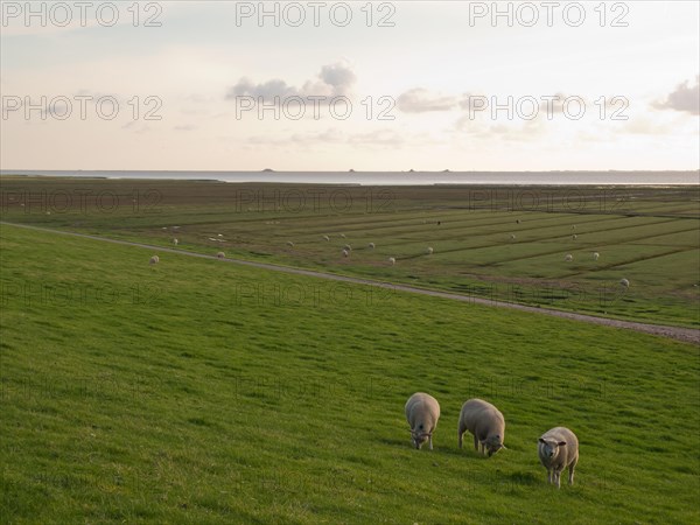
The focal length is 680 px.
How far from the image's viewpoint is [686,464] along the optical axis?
75.2 feet

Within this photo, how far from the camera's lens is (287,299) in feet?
156

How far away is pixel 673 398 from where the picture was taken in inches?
1201

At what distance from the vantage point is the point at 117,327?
3288 centimetres

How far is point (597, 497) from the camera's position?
18.5 meters

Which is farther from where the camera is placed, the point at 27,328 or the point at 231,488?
the point at 27,328

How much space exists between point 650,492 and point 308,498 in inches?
434

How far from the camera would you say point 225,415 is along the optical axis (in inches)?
830

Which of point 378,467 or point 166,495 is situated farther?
point 378,467

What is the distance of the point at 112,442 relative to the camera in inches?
646

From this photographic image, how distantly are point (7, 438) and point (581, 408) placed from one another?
71.0 feet

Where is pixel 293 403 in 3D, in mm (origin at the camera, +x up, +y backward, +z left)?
(-5046, -24422, 2031)

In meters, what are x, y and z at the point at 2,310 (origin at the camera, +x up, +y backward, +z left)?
(-2.22, -31.17, 15.90)

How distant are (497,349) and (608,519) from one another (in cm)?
2035

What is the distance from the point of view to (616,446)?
2411cm

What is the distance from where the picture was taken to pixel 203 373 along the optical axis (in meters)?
26.9

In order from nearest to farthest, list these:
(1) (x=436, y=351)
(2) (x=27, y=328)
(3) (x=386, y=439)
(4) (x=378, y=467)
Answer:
(4) (x=378, y=467)
(3) (x=386, y=439)
(2) (x=27, y=328)
(1) (x=436, y=351)

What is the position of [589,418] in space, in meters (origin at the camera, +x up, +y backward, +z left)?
(-6.20, -27.08, -9.54)

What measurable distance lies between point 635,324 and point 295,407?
30.3 m

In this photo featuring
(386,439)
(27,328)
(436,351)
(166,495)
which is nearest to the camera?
(166,495)

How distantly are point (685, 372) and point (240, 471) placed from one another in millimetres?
26951

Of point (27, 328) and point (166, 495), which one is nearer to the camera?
point (166, 495)

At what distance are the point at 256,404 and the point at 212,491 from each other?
30.8 feet
